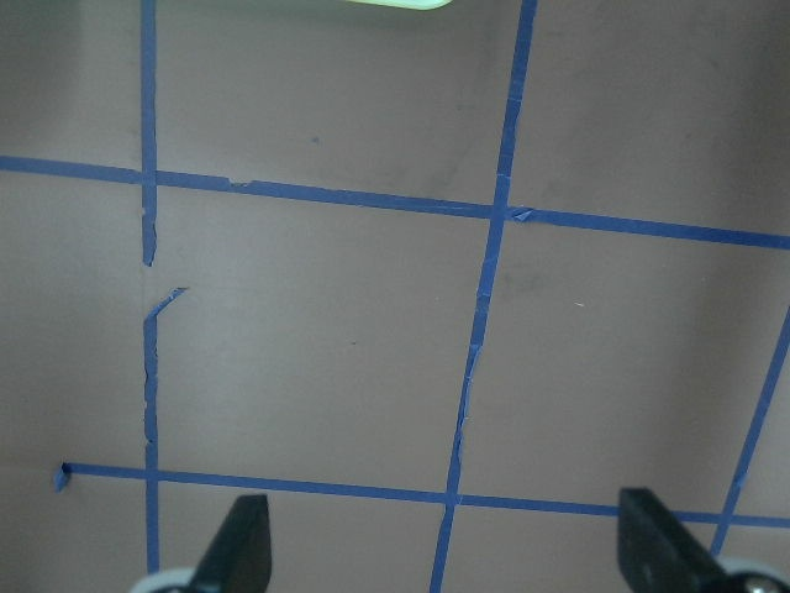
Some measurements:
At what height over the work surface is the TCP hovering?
~267 millimeters
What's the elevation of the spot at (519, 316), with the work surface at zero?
~0 millimeters
